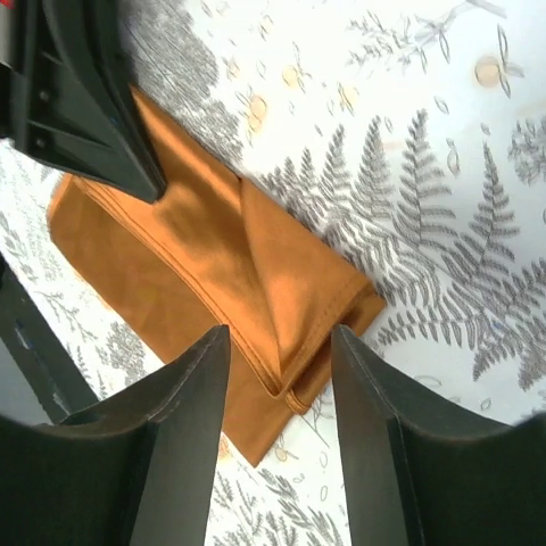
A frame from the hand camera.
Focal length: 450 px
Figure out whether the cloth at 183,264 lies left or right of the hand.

left

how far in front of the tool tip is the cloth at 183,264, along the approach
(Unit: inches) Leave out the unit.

4.0

